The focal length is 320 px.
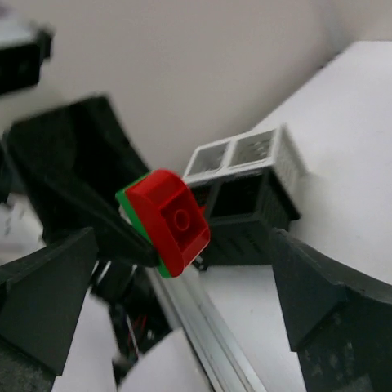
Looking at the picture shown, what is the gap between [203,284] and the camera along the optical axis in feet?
1.926

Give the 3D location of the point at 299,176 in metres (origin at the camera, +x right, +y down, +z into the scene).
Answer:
(0.198, -0.037, 0.615)

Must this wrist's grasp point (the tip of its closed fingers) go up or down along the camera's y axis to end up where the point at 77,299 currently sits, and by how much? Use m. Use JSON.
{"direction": "down", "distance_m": 0.023}

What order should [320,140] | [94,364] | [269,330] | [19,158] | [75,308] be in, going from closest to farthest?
[75,308], [19,158], [269,330], [94,364], [320,140]

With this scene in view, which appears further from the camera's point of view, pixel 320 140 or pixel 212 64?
pixel 212 64

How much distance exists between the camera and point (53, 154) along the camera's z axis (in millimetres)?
205

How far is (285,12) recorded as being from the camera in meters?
0.807

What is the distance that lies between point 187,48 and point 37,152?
0.646 meters

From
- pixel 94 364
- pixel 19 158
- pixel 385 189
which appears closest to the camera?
pixel 19 158

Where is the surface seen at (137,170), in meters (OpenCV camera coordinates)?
(-0.043, -0.019, 0.235)

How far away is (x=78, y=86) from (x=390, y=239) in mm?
663

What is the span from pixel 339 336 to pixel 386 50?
2.780 ft

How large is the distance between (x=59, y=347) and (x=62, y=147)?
138 mm

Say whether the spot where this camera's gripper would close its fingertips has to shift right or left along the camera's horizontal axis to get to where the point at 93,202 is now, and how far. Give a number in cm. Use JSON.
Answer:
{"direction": "left", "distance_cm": 5.9}

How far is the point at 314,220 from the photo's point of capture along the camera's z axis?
0.538m

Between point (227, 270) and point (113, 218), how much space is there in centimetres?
40.6

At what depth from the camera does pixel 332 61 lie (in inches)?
32.84

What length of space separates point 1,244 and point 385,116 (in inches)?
28.33

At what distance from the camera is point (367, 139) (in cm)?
58.9

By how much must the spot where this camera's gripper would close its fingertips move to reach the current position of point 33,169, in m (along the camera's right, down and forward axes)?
(-0.093, -0.034, 0.047)

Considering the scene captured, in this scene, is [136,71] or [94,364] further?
[136,71]

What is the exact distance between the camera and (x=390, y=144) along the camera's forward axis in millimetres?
554

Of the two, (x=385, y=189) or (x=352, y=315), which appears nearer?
(x=352, y=315)

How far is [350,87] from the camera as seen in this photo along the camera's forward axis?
71.6 centimetres

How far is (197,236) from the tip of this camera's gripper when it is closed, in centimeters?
5.5

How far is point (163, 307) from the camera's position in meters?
0.605

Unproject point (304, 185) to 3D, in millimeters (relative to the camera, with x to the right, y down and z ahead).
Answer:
(204, -19, 604)
